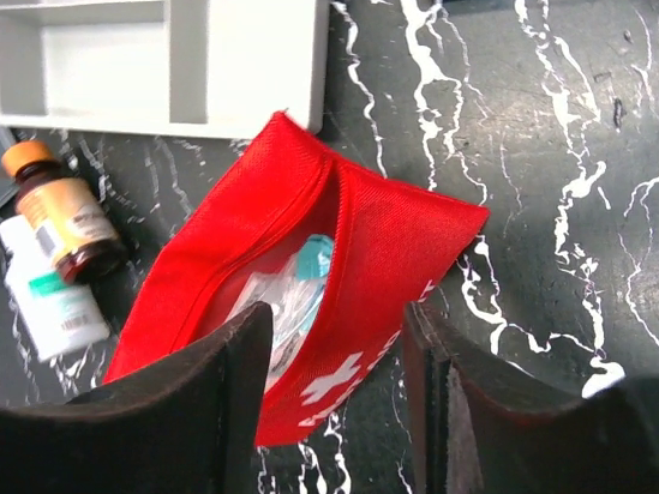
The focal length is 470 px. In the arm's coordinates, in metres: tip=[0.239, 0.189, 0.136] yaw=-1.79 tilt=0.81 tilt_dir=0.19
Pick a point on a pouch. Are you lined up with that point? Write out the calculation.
Pouch: pixel (373, 235)
Where the gripper would land if lowered straight down: (388, 279)
Offset right in the image ≈ -0.003 m
Offset up in the image ≈ 0.019 m
Image right, in the arm's axes = (cos(yaw), sin(yaw)) = (cos(-1.79), sin(-1.79)) = (-0.217, -0.976)
Image up, in the arm's axes = (-sin(yaw), cos(yaw)) = (0.976, -0.217)
Move = offset right * image right + offset up * image up = -0.003 * (-0.217, -0.976) + 0.019 * (0.976, -0.217) = (0.019, -0.001) m
Target = tip + move = (0.239, 0.189) + (0.019, -0.001) = (0.258, 0.188) m
Length of the move = sqrt(0.019^2 + (-0.001)^2) = 0.019 m
Lined up (within 0.02 m)? 0.019 < 0.02, so yes
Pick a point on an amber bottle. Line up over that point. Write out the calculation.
Amber bottle: pixel (67, 223)
Where the gripper would land if lowered straight down: (388, 279)
Offset right in the image ≈ -0.221 m
Offset up in the image ≈ 0.013 m
Image right, in the arm's axes = (cos(yaw), sin(yaw)) = (cos(-1.79), sin(-1.79)) = (-0.217, -0.976)
Image up, in the arm's axes = (-sin(yaw), cos(yaw)) = (0.976, -0.217)
Move = offset right * image right + offset up * image up = -0.221 * (-0.217, -0.976) + 0.013 * (0.976, -0.217) = (0.061, 0.213) m
Target = tip + move = (0.239, 0.189) + (0.061, 0.213) = (0.300, 0.402) m
Length of the move = sqrt(0.061^2 + 0.213^2) = 0.222 m
Already lined up (within 0.02 m)? 0.222 >= 0.02, so no
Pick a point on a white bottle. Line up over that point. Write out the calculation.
White bottle: pixel (49, 295)
Where the gripper would land if lowered straight down: (388, 279)
Offset right in the image ≈ -0.246 m
Offset up in the image ≈ -0.036 m
Image right, in the arm's axes = (cos(yaw), sin(yaw)) = (cos(-1.79), sin(-1.79)) = (-0.217, -0.976)
Image up, in the arm's axes = (-sin(yaw), cos(yaw)) = (0.976, -0.217)
Move = offset right * image right + offset up * image up = -0.246 * (-0.217, -0.976) + (-0.036) * (0.976, -0.217) = (0.018, 0.248) m
Target = tip + move = (0.239, 0.189) + (0.018, 0.248) = (0.257, 0.437) m
Length of the move = sqrt(0.018^2 + 0.248^2) = 0.249 m
Already lined up (within 0.02 m)? 0.249 >= 0.02, so no
